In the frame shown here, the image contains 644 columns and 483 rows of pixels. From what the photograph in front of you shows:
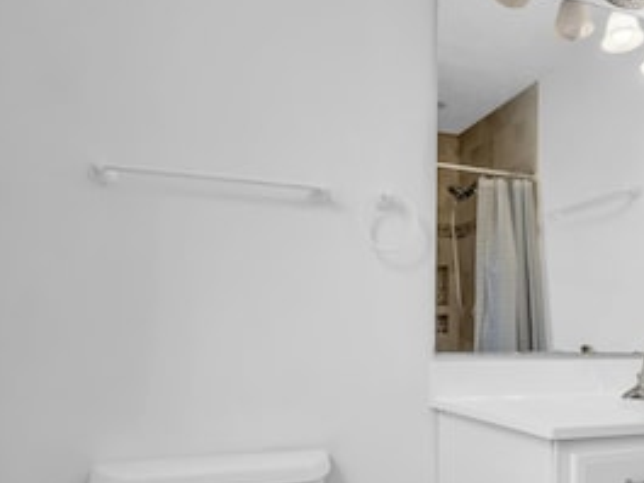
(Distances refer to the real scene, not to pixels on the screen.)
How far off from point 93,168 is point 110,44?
0.27m

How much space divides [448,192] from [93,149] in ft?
2.73

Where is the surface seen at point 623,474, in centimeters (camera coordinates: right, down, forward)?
(58, 45, 111)

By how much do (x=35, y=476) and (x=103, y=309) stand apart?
1.22 ft

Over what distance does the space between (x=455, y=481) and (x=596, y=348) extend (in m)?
0.60

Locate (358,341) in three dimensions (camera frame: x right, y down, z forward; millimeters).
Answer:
(100, 254, 1595)

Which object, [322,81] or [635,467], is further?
[322,81]

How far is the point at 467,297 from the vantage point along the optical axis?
168 cm

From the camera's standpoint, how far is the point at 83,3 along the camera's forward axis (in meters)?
1.57

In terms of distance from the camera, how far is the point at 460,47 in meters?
1.77

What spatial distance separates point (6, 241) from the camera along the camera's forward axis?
1463 millimetres

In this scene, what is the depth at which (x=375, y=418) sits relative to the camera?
1581mm

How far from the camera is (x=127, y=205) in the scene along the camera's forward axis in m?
1.53

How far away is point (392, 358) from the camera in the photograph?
1.61 meters

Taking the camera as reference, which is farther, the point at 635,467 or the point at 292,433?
the point at 292,433

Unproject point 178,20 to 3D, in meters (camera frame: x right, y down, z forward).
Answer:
(-0.30, -0.48, 1.61)

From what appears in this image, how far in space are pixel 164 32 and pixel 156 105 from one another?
165 mm

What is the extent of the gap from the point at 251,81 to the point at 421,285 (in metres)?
0.63

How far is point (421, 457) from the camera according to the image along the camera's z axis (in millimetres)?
1599

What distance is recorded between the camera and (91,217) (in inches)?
59.4
